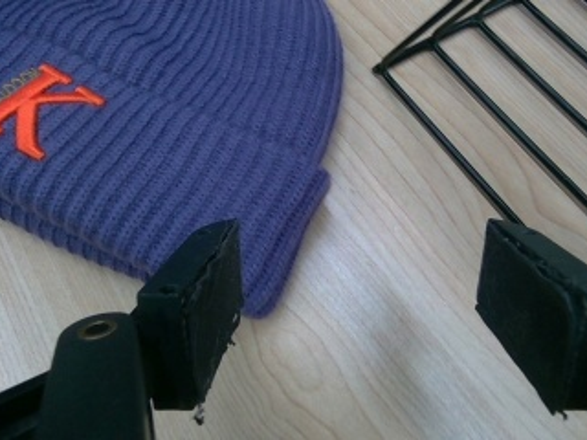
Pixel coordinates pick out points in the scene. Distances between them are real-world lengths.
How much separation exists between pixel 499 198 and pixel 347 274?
0.073 meters

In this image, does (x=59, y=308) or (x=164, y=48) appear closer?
(x=59, y=308)

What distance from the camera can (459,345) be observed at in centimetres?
14.6

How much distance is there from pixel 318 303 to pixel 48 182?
102 millimetres

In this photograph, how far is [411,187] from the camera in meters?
0.170

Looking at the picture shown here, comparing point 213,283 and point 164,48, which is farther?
point 164,48

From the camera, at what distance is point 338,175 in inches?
6.86

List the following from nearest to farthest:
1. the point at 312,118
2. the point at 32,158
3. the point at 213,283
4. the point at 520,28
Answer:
the point at 213,283 < the point at 32,158 < the point at 312,118 < the point at 520,28

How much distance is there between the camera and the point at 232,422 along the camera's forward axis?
14.2 cm

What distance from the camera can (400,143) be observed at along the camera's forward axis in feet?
0.586

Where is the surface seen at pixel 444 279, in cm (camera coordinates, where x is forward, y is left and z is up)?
(15.5, -6.1, -2.4)

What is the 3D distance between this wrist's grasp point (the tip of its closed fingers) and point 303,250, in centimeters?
5.4

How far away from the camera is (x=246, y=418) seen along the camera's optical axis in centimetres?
14.2

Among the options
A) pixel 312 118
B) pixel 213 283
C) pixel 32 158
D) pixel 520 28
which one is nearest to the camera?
pixel 213 283

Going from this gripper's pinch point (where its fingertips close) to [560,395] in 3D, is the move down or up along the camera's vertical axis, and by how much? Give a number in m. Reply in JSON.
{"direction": "down", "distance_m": 0.024}

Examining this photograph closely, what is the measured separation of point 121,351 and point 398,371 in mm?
110

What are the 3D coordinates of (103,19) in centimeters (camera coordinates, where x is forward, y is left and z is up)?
(18.5, 8.4, 9.0)

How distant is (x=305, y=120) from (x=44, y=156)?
9.7 cm

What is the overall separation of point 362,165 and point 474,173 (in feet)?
0.161

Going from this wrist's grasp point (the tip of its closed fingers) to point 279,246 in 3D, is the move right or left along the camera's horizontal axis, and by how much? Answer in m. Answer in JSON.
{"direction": "left", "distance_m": 0.023}

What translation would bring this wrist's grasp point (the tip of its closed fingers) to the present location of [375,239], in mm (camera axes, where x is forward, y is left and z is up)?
(52, -15, -2)

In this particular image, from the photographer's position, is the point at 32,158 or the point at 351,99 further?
the point at 351,99

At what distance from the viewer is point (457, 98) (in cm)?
18.6

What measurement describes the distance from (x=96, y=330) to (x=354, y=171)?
128mm

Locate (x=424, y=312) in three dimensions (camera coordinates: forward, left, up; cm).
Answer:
(15.1, -5.1, -3.6)

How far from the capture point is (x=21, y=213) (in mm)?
167

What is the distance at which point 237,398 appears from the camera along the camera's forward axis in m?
0.145
